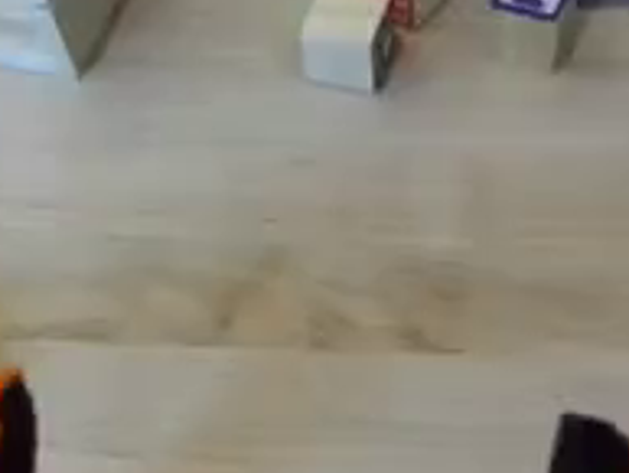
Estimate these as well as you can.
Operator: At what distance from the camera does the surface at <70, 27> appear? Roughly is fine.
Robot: Approximately 50 cm.
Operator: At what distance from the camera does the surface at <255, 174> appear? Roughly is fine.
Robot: Approximately 48 cm.
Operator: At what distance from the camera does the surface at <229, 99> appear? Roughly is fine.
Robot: Approximately 51 cm.
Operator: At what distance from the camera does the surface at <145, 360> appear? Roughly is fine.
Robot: Approximately 44 cm.
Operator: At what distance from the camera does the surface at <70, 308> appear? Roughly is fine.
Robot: Approximately 46 cm.
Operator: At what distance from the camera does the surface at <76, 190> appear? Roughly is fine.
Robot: Approximately 49 cm.
